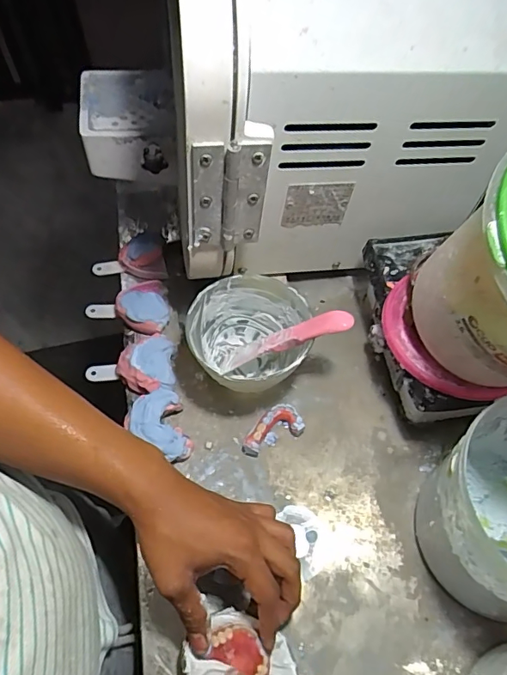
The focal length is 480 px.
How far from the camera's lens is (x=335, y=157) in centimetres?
45.9

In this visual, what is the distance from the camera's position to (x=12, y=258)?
1.876 m

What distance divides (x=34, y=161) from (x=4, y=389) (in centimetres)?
185.9

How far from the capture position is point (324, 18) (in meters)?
0.373

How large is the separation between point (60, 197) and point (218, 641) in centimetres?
178.5

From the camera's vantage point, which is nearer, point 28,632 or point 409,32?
point 28,632

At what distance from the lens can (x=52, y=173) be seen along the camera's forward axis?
185.7 cm

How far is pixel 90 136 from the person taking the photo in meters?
0.512

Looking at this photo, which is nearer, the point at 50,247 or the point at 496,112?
the point at 496,112

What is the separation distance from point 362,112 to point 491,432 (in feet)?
1.014

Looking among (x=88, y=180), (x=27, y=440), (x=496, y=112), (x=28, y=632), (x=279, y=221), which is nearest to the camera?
(x=28, y=632)

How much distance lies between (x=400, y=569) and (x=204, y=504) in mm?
205

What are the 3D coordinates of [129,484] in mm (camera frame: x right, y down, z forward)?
(-97, 116, 377)

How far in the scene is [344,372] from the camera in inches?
22.18

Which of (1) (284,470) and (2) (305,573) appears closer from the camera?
(2) (305,573)

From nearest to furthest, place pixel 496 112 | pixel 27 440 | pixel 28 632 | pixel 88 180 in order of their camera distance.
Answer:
pixel 28 632 → pixel 27 440 → pixel 496 112 → pixel 88 180

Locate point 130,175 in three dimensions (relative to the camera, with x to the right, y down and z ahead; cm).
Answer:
(-14.1, -18.5, 54.9)

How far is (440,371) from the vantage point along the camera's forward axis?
0.447 metres

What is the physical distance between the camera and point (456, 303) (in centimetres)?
36.5

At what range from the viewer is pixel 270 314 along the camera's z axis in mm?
548

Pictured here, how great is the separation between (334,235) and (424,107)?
16.6 centimetres

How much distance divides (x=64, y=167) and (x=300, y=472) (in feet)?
5.761

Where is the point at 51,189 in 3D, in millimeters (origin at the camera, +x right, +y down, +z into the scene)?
(-777, -571, 1852)
